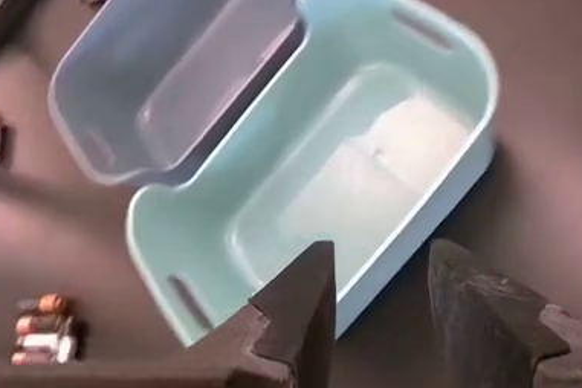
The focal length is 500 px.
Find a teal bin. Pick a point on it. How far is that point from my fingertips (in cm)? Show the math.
Where the fingertips would meet: at (378, 265), depth ≈ 10.9 cm
Teal bin: at (350, 158), depth ≈ 33.4 cm
Ahead = object depth − fingertip depth = 33.4 − 10.9 = 22.5 cm
Right of the fingertips ≈ 0.3 cm
Down from the fingertips ≈ -3.4 cm
Distance = √(ahead² + right² + down²) = √(22.5² + 0.3² + (-3.4)²) = 22.8 cm
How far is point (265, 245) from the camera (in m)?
0.345
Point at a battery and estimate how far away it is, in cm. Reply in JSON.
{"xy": [48, 304], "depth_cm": 41.9}
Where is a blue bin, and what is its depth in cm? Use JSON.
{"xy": [167, 66], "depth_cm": 43.1}
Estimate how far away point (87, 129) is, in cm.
37.6
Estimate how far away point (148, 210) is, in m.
0.308
